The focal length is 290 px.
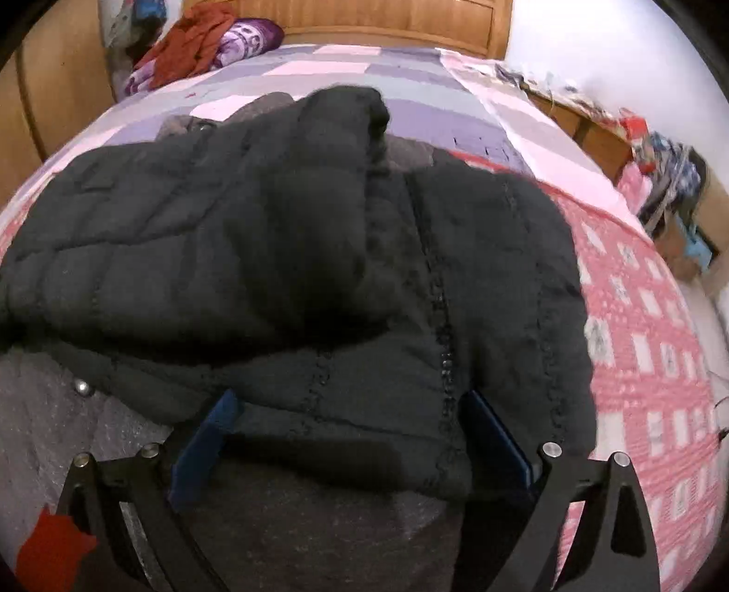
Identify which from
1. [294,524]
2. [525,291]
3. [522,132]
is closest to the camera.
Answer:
[294,524]

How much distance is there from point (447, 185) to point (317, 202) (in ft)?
0.267

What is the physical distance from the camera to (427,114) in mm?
381

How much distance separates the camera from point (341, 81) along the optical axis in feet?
1.649

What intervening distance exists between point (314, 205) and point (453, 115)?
0.455m

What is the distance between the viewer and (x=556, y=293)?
112mm

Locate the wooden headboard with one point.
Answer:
[387,18]

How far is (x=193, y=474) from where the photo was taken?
0.186 ft

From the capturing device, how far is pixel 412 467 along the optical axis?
0.084 meters

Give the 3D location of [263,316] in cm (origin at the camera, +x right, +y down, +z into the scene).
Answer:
(-3.5, 0.7, 9.4)

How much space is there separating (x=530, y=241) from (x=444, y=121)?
1.144ft

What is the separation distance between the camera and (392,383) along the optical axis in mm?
99

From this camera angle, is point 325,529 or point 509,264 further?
point 509,264

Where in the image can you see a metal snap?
[83, 387]

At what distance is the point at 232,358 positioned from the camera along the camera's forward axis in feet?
0.323

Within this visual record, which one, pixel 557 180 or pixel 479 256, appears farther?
pixel 557 180

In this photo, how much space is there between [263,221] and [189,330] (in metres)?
0.046

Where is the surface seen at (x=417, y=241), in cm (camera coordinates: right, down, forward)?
(2.3, -2.4, 12.5)

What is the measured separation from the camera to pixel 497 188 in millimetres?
135
